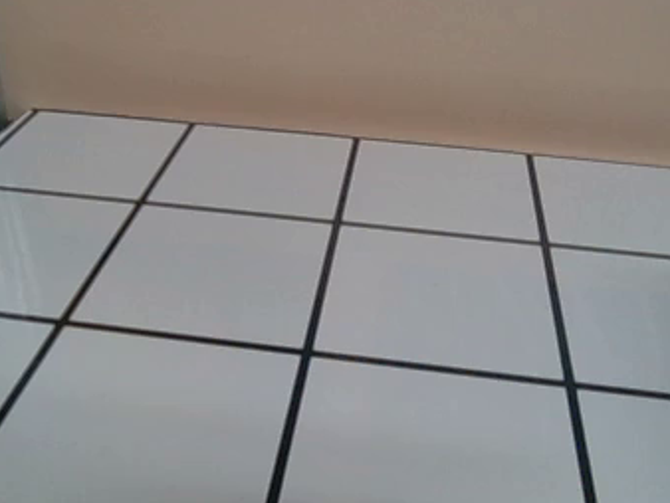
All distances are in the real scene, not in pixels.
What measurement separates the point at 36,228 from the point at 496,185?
0.238 metres

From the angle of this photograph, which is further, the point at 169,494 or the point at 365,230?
the point at 365,230

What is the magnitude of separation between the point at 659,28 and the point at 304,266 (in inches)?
9.88

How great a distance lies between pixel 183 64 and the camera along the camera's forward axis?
1.594 ft

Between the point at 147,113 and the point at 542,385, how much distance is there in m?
0.318

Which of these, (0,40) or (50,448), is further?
(0,40)

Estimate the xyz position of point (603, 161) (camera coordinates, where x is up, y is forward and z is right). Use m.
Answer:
(0.054, 0.485, 0.163)

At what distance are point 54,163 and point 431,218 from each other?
0.207m

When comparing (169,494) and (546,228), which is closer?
(169,494)

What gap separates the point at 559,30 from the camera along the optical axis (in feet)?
1.489

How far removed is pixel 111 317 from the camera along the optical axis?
31.5cm

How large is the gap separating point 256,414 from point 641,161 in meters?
0.320

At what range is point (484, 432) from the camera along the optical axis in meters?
0.272

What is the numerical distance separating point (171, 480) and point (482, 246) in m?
0.193

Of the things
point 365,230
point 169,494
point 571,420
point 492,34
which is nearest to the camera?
point 169,494

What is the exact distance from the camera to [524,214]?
40.3 cm

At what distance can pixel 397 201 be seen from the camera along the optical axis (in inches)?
16.13

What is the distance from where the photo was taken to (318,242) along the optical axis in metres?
0.372

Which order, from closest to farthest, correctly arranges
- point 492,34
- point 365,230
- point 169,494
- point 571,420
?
point 169,494, point 571,420, point 365,230, point 492,34

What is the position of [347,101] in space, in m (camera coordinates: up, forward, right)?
(0.091, 0.486, 0.007)

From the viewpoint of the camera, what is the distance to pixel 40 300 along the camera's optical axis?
0.323m

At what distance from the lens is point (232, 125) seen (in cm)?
48.2

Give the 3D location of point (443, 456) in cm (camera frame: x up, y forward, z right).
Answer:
(-6.9, 26.2, 3.6)
